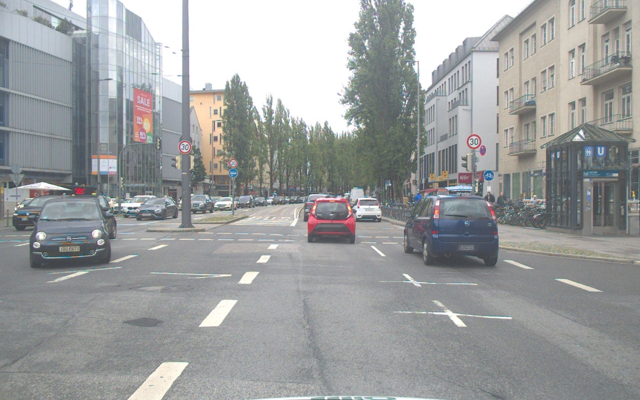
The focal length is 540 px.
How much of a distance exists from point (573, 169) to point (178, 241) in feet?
49.7

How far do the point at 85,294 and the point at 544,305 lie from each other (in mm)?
6939

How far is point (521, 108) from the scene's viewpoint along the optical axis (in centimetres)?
5062

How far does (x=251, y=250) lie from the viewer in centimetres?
1494

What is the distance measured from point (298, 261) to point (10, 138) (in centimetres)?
5755

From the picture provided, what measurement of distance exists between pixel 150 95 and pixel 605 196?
216 feet

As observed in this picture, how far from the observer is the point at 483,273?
11.2 m

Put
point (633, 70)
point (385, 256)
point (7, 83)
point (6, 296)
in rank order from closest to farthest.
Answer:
point (6, 296), point (385, 256), point (633, 70), point (7, 83)

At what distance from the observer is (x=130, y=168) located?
232 feet

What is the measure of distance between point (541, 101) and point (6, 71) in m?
55.0

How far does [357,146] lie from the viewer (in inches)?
2629

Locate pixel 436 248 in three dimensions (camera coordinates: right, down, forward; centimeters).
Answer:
(245, 109, 1185)

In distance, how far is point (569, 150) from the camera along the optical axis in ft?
70.0

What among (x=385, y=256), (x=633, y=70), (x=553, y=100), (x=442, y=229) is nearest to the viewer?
(x=442, y=229)

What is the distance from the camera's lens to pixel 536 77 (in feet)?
162

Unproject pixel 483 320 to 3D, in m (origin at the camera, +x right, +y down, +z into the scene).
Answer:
(2.00, 1.49, 6.80)

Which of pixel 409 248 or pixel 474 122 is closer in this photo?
pixel 409 248

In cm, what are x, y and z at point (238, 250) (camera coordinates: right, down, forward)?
(-241, 141, 1486)

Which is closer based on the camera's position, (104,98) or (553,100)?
(553,100)

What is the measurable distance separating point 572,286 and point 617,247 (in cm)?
779

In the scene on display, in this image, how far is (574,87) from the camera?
42347 mm

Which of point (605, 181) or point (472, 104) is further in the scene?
point (472, 104)

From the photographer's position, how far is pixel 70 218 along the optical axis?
12206mm
